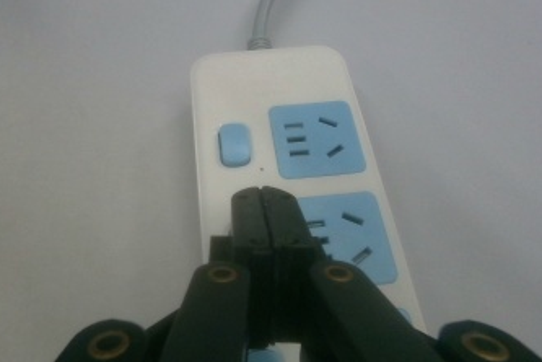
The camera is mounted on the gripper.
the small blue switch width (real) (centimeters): 1.2
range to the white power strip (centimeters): 14.5
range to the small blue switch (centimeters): 14.2
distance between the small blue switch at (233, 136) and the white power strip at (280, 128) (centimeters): 2.0
